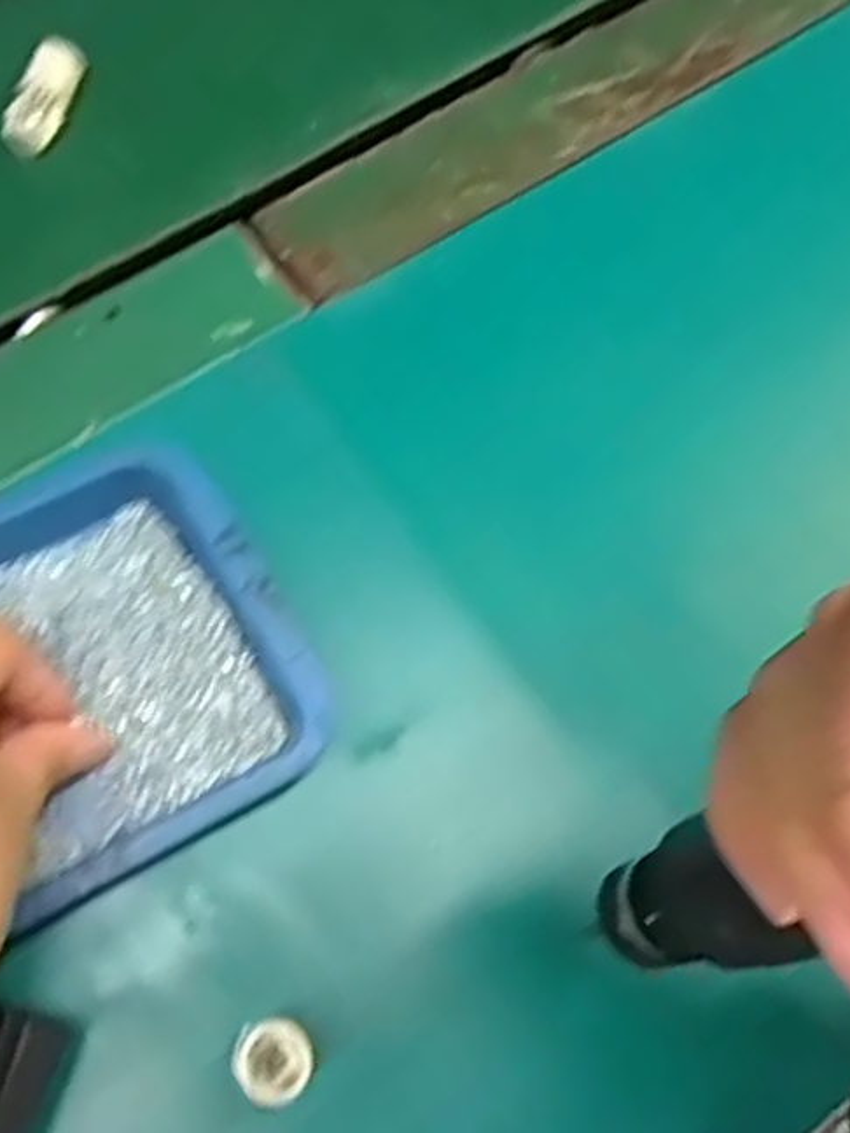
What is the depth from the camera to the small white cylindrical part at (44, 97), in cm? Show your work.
Opposite edges: (68, 39), (16, 157)
Real span across the view ~ 5.0 cm
Span in the image = sqrt((68 - 16)**2 + (157 - 39)**2) = 129 px
Focal length ~ 1150 px
Depth = focal length * real span / span in the image = 1150 * 5.0 / 129 = 44.6 cm
